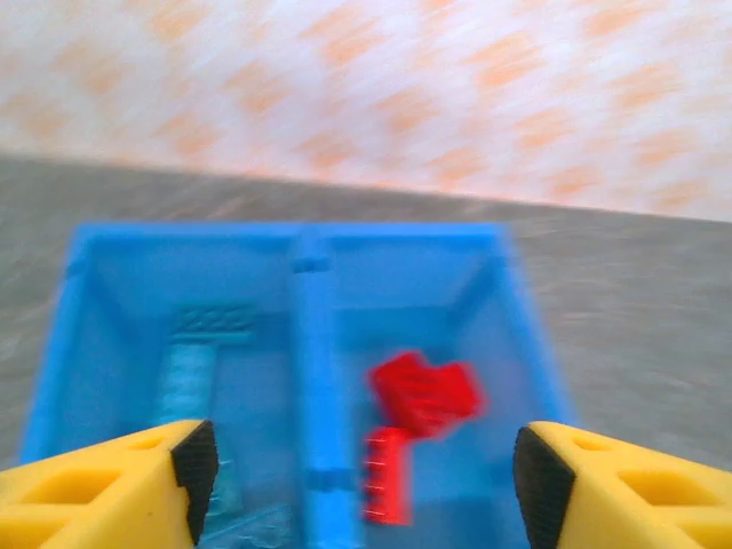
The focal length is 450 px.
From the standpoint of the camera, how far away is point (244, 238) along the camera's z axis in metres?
0.31

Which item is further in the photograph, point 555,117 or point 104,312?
point 555,117

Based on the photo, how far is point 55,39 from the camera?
0.37 metres

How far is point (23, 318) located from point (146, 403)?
0.425ft

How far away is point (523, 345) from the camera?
31.3 centimetres

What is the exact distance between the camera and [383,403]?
14.19 inches

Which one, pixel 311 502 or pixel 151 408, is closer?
pixel 311 502

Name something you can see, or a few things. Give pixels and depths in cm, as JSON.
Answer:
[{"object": "bin", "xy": [287, 239], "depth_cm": 31.7}, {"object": "divider", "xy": [318, 366], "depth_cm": 26.8}]

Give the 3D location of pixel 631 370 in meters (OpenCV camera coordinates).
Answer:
(0.268, 0.093, 0.440)

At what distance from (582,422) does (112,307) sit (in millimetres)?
402

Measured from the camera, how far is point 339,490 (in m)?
0.23

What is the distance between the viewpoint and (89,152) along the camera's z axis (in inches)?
18.50

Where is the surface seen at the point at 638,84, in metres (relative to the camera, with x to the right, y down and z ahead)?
(0.261, -0.180, 0.418)

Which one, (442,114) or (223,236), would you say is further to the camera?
(442,114)

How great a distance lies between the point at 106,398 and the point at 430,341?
0.26 metres

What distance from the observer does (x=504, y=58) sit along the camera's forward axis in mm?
394

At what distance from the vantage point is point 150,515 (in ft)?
0.22

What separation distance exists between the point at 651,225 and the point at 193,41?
554 mm
